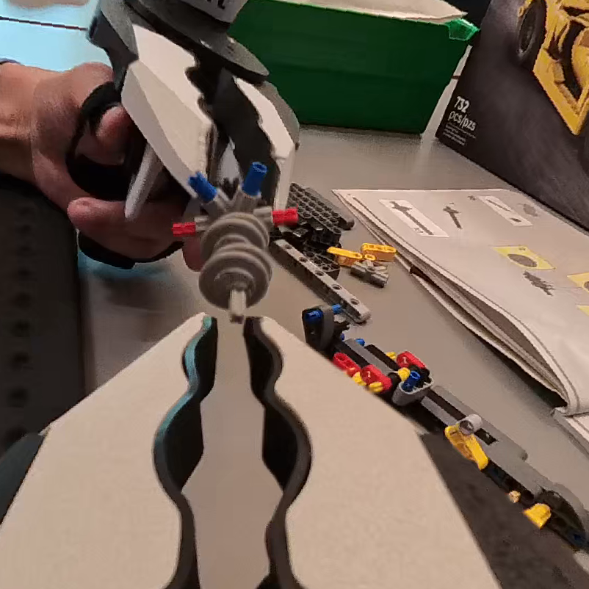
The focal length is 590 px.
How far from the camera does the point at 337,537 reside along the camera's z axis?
7.4 cm

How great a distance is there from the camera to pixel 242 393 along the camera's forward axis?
277 millimetres

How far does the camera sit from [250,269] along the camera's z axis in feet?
0.490

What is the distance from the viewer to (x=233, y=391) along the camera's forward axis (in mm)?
275

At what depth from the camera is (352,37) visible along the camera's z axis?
1.875ft

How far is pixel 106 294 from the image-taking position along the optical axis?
1.040 feet

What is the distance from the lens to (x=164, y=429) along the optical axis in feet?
0.302
